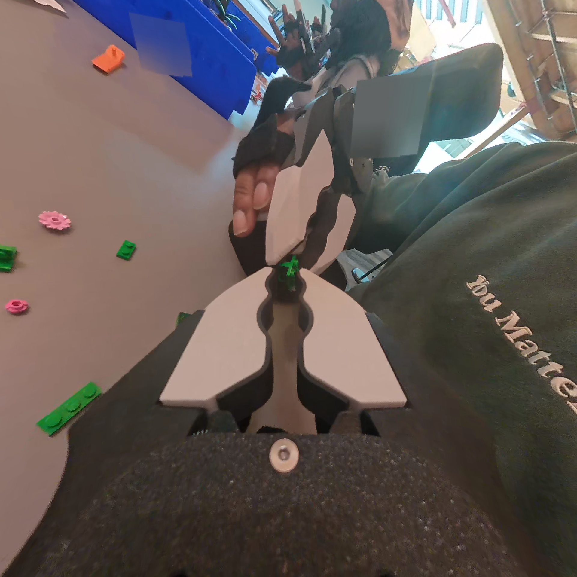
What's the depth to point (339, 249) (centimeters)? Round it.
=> Maybe 17 centimeters.
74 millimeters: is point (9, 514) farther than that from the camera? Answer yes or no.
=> yes
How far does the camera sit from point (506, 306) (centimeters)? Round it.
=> Roughly 20 centimeters from the viewpoint.
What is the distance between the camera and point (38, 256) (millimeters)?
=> The depth is 147 millimeters.
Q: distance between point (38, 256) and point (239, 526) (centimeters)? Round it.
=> Straight line: 19 centimeters.
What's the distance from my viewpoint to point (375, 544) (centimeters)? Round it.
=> It's about 4 centimeters away.
